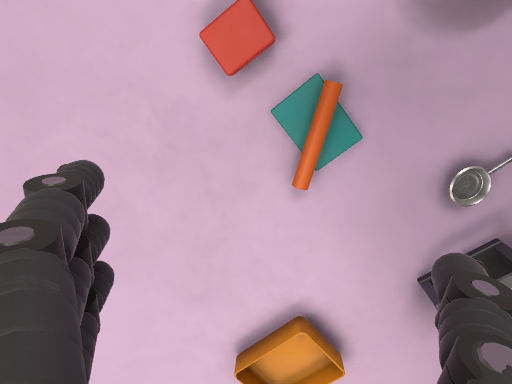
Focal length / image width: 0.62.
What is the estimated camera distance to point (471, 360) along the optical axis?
0.255 feet

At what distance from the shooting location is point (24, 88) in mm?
370

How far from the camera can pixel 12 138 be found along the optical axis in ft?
1.284

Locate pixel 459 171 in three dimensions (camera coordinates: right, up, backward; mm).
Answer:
(229, 23, -365)

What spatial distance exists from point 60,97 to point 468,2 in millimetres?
444

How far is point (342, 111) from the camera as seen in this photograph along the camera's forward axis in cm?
35.7

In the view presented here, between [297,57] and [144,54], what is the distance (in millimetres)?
165

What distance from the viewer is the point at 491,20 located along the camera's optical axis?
1.065ft

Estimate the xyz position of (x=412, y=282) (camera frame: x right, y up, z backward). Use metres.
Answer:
(0.210, -0.121, -0.435)

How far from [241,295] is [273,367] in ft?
0.451

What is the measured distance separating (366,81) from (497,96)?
5.58 inches

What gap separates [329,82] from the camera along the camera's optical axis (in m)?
0.331

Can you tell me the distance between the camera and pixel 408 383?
497 millimetres

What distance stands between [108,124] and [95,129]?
0.058 feet

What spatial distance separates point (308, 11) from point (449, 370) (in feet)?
1.106

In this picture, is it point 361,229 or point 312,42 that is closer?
point 312,42

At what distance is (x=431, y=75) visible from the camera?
0.345m

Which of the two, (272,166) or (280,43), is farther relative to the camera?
(272,166)

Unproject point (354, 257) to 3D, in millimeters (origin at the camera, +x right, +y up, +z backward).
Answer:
(129, -86, -426)

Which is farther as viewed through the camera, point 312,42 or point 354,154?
point 354,154

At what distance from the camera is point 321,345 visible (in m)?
0.442
